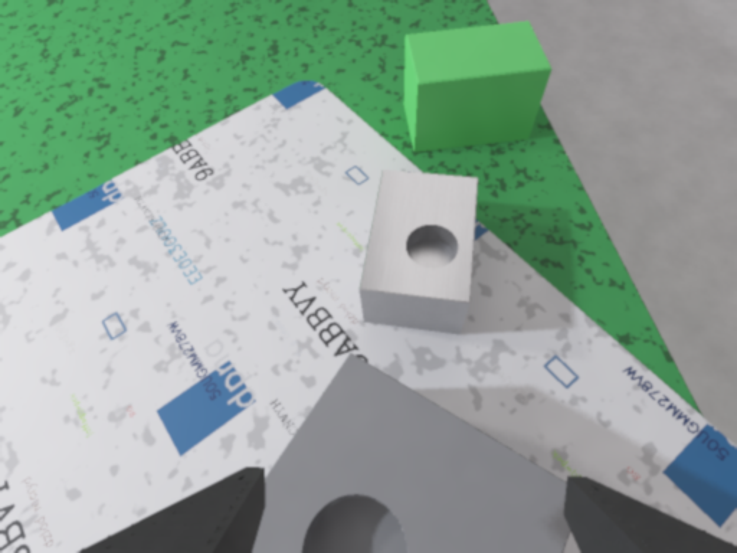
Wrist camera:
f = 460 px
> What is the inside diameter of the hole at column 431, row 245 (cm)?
2.6
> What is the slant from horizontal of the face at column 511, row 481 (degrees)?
0
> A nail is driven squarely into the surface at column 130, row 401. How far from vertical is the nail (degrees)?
0
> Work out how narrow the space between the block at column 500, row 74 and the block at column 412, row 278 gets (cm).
5.3
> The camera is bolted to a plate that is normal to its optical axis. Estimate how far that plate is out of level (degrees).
30
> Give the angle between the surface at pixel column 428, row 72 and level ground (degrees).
0
